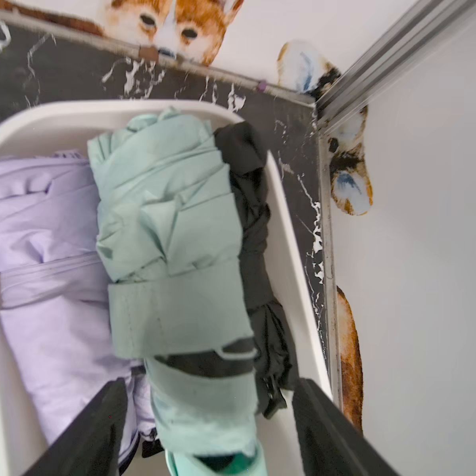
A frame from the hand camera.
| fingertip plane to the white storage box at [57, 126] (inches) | 3.6 |
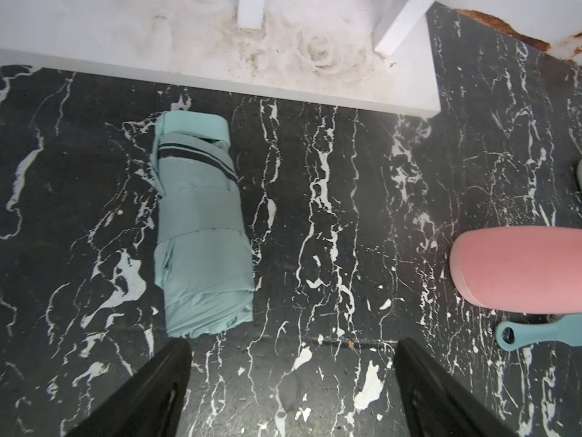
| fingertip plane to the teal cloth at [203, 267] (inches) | 2.5 |
